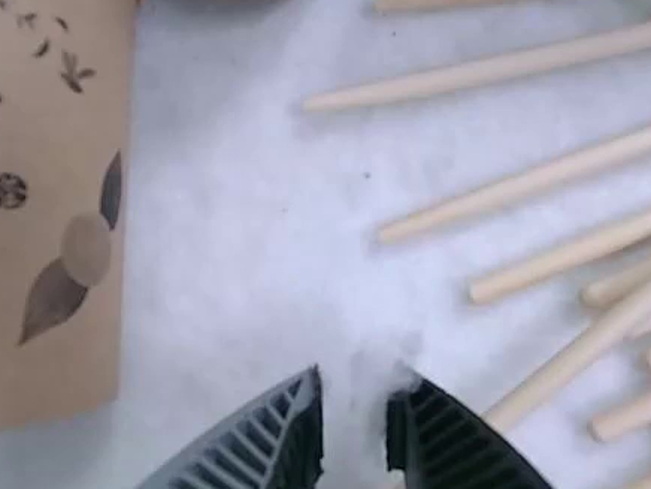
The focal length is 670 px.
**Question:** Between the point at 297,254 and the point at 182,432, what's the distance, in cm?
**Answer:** 4.5

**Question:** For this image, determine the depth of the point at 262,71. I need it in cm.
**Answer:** 15.5

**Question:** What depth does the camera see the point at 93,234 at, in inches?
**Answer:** 4.8

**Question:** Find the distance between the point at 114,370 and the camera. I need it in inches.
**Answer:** 5.1

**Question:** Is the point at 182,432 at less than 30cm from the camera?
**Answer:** yes

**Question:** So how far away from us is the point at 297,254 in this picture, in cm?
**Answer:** 14.5

